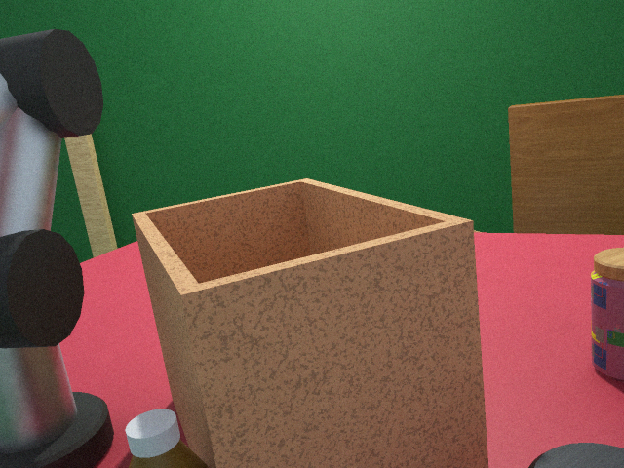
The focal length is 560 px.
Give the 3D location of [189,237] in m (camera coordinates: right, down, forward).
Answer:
(-0.131, 0.004, 0.603)

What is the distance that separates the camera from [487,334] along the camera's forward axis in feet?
2.284

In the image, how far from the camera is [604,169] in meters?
1.882

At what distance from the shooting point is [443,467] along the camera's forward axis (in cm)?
41.6

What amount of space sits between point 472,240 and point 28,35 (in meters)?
0.465

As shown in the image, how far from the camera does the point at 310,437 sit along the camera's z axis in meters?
0.367

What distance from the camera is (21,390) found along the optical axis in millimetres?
507

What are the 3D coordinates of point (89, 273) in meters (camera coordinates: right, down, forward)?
(-0.480, 0.085, 1.209)

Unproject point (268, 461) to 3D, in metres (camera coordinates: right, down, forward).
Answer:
(-0.028, 0.145, 0.358)

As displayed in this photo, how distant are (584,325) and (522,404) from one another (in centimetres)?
19.6

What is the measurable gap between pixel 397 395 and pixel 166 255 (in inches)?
7.44

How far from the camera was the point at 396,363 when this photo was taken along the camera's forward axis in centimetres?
38.2

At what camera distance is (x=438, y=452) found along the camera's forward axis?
41.1 centimetres

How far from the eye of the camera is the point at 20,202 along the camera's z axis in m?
0.516

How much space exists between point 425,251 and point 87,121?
1.315ft

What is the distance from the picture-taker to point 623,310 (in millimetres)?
537
